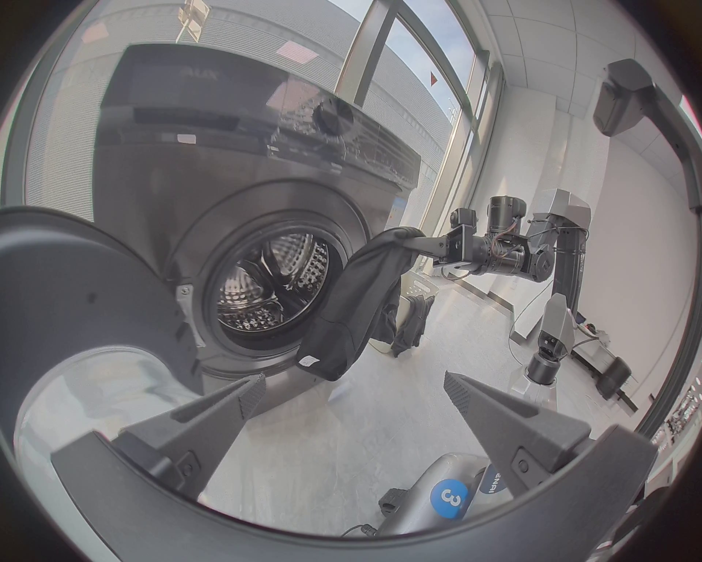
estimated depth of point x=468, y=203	1.92m
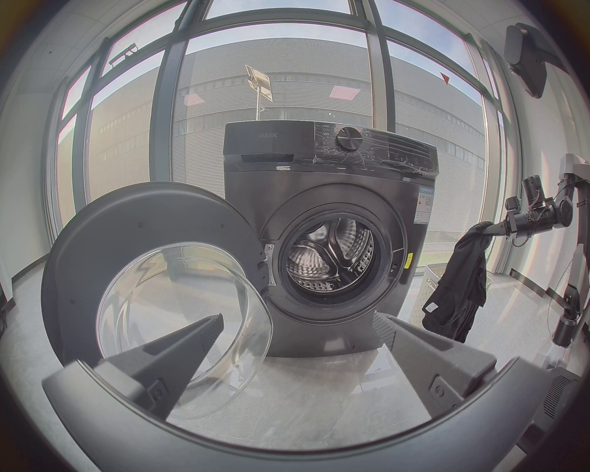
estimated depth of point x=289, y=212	0.39m
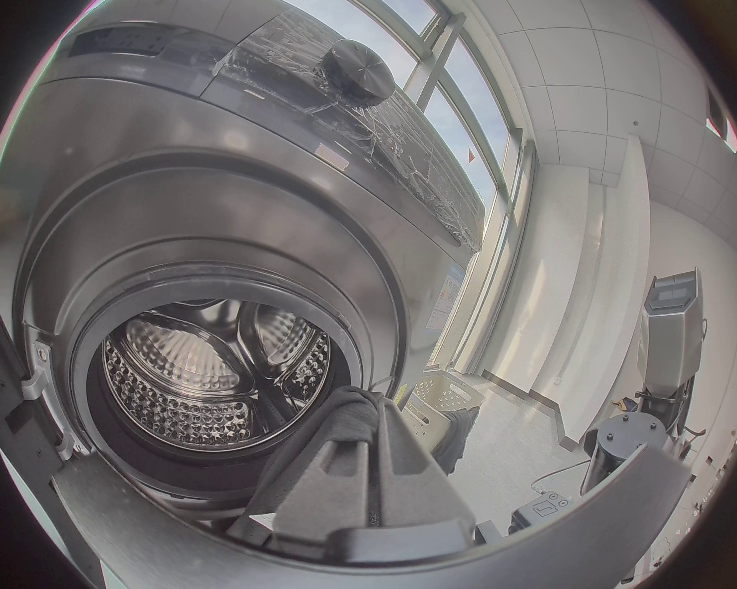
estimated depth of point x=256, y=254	0.13m
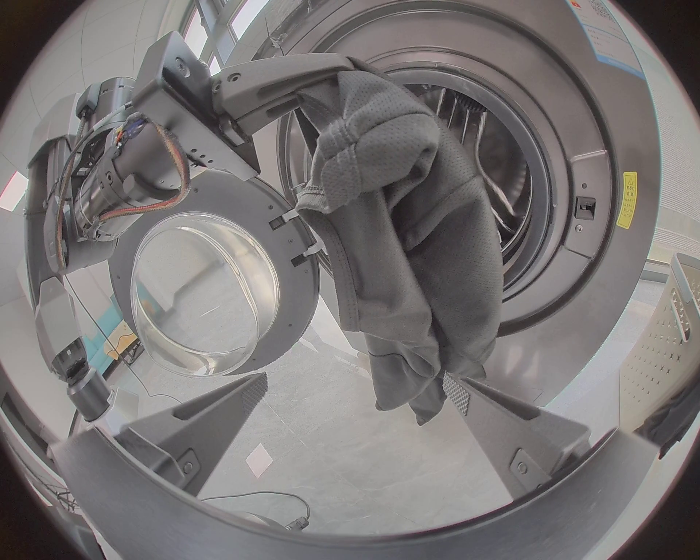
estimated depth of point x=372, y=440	0.39m
